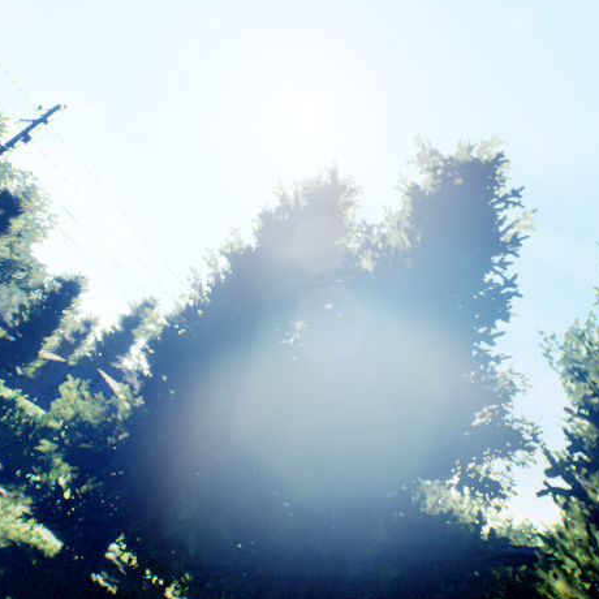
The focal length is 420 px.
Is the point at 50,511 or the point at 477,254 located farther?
the point at 477,254

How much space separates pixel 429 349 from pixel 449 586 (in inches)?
165

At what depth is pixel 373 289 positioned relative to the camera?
8.75m

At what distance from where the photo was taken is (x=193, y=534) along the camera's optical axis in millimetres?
6759

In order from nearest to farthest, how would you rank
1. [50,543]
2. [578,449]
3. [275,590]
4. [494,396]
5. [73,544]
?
[275,590] → [578,449] → [73,544] → [50,543] → [494,396]

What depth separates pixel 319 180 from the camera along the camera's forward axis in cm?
1336

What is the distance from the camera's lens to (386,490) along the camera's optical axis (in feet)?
29.1

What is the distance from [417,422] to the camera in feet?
24.5

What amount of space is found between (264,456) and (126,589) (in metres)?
4.88

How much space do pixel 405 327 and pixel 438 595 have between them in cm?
464

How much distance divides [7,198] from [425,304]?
43.0 meters

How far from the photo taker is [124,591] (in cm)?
940

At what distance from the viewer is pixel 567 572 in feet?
20.2

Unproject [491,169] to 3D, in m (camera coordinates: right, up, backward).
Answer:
(5.51, 3.72, -11.43)

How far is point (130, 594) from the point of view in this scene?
9.46m

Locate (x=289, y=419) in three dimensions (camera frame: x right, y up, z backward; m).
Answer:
(-0.17, -2.39, -8.50)

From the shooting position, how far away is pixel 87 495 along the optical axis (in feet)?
29.9

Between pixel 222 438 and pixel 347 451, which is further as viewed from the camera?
pixel 222 438

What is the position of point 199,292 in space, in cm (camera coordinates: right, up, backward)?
(-278, 23, -1199)

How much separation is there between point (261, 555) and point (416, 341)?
14.7 feet

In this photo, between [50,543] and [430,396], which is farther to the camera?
[50,543]

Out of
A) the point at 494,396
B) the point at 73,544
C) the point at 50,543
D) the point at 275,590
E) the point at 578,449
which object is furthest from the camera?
the point at 494,396

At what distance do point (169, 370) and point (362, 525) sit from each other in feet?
18.1
